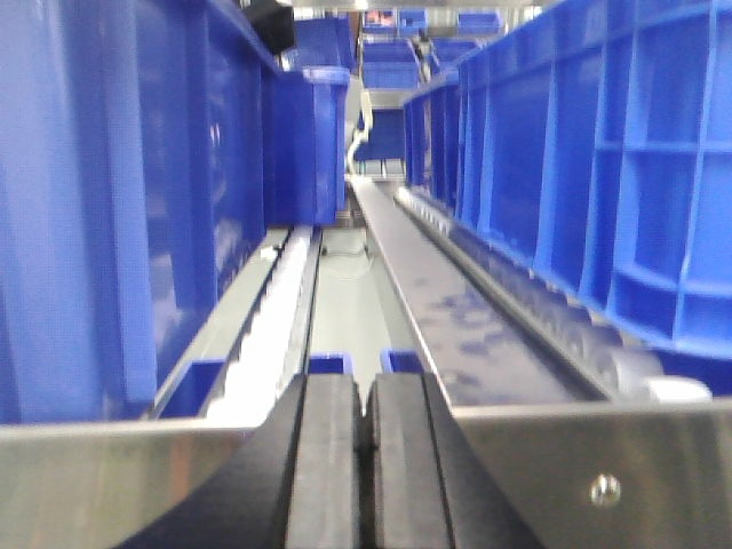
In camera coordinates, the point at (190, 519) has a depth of 67mm.
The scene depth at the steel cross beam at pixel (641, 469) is 178mm.
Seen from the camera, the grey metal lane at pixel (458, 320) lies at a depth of 297mm.
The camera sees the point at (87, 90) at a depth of 179mm.
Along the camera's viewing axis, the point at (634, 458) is 177mm out.
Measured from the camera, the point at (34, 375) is 179mm away.
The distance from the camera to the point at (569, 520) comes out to 175mm.
